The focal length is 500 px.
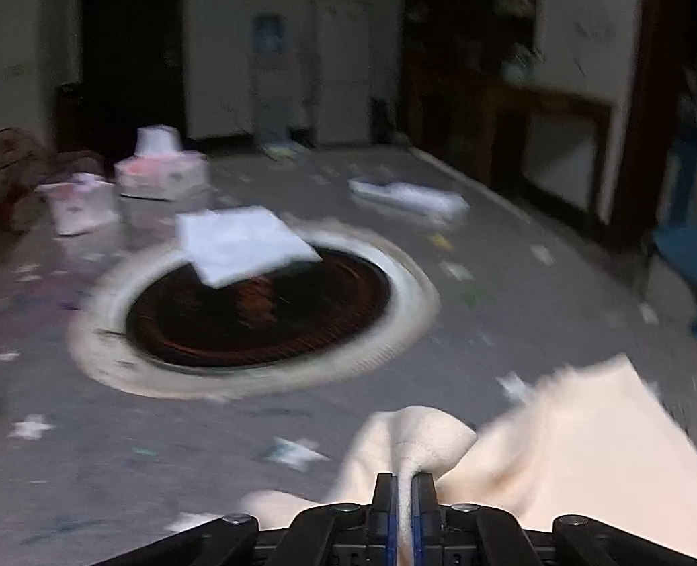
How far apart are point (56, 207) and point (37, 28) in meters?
3.697

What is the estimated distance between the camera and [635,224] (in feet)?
7.405

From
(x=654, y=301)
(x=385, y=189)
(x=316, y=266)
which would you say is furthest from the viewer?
(x=654, y=301)

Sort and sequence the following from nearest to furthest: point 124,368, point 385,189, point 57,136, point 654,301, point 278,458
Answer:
point 278,458 → point 124,368 → point 385,189 → point 654,301 → point 57,136

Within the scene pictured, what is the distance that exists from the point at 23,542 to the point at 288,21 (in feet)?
15.765

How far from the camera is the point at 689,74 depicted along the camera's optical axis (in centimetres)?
261.8

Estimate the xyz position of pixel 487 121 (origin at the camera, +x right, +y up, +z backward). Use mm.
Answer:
(571, 708, -2003)

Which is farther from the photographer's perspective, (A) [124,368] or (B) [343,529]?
(A) [124,368]

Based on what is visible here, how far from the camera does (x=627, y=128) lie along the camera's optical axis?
2067 mm

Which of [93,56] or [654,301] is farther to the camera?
[93,56]

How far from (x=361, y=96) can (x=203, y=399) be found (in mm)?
4433

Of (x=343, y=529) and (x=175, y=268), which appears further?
(x=175, y=268)

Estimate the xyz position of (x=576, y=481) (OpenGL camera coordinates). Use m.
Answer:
(0.112, -0.096, -0.214)

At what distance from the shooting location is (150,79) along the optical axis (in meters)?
4.124

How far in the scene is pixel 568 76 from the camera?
239.8 cm

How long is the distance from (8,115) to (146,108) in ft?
4.525

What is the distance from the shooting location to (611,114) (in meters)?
2.137

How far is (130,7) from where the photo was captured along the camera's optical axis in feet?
12.421

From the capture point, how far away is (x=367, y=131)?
14.769 ft

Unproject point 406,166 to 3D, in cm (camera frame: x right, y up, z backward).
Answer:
(9.8, 20.6, -85.4)

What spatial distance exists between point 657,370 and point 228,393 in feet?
0.979

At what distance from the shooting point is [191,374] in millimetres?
321

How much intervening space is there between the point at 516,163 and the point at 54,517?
3196 millimetres
